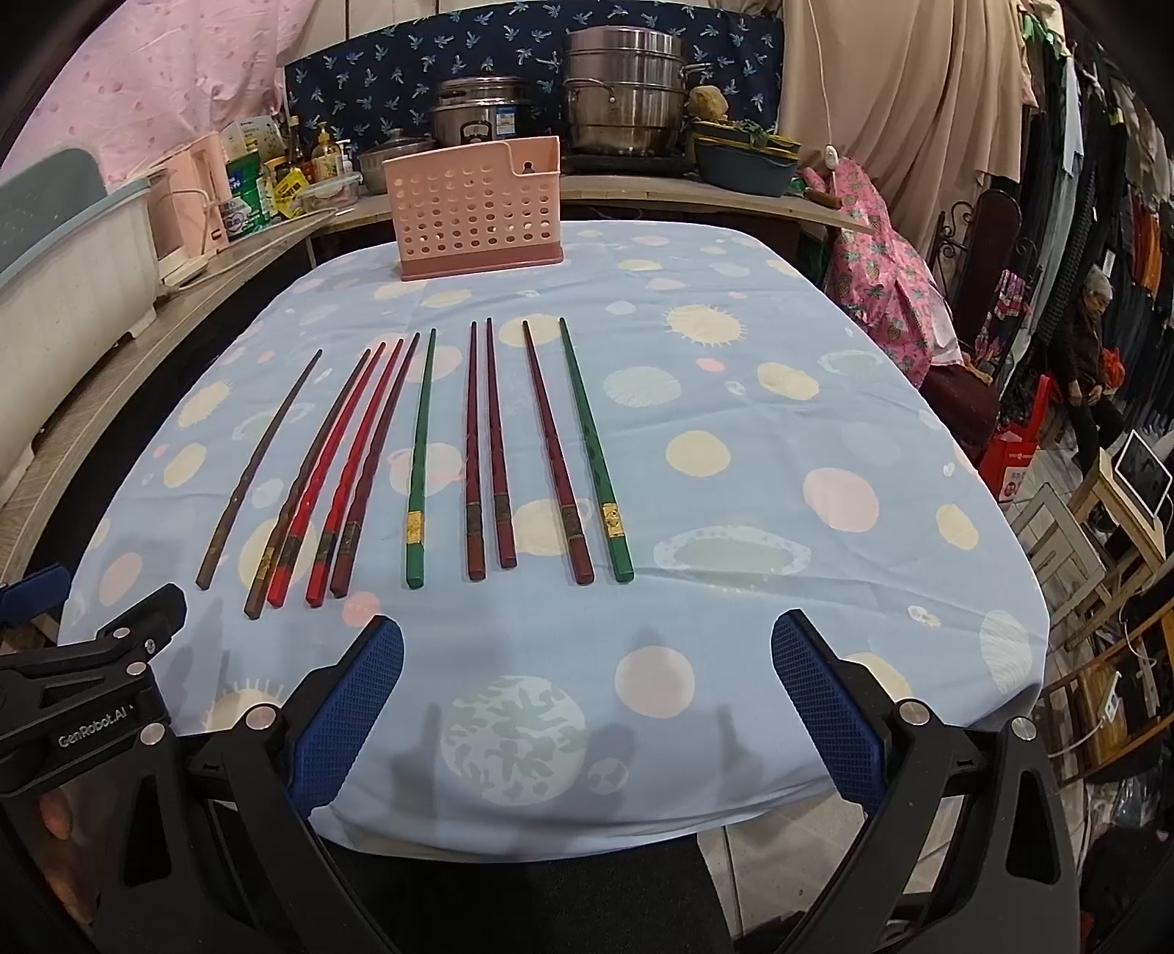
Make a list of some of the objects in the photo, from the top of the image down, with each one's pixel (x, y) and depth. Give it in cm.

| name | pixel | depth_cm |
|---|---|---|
| yellow bottle | [326, 161] | 78.2 |
| stainless steel pot | [372, 170] | 73.5 |
| pink plastic basket | [493, 205] | 39.4 |
| red chopstick | [502, 519] | 20.9 |
| red chopstick | [474, 532] | 20.2 |
| green chopstick | [414, 534] | 19.9 |
| brown chopstick | [219, 539] | 20.0 |
| green chopstick | [621, 565] | 19.2 |
| red chopstick | [582, 571] | 18.9 |
| red chopstick | [340, 577] | 18.4 |
| red chopstick | [316, 586] | 17.9 |
| red chopstick | [277, 591] | 17.6 |
| brown chopstick | [255, 599] | 17.2 |

